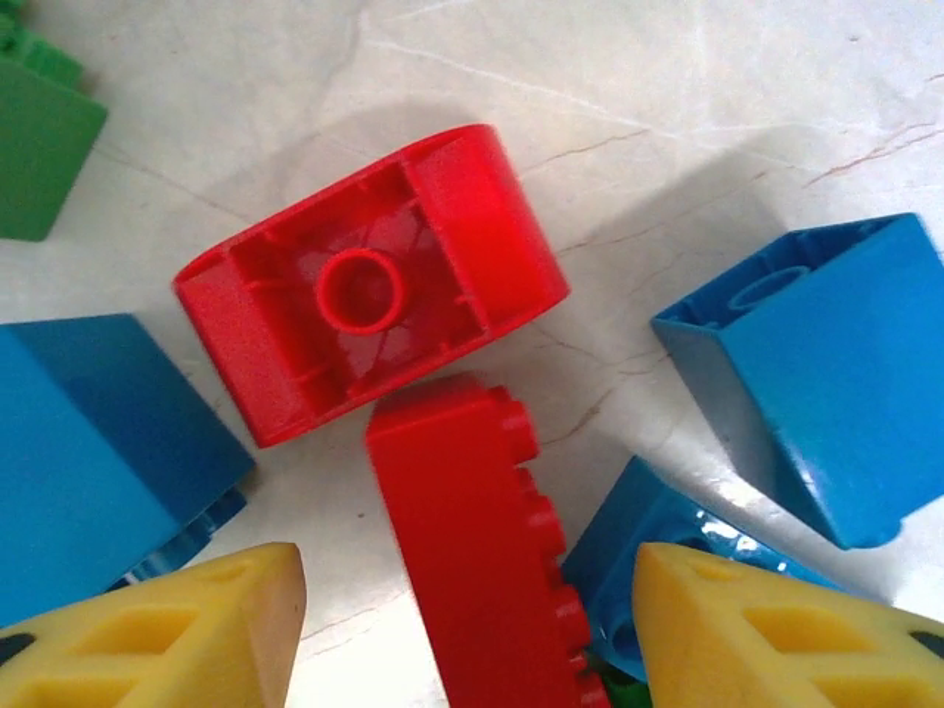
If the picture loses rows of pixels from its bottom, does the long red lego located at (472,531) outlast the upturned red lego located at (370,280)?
no
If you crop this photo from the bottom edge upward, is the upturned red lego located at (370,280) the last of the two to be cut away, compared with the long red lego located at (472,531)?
yes
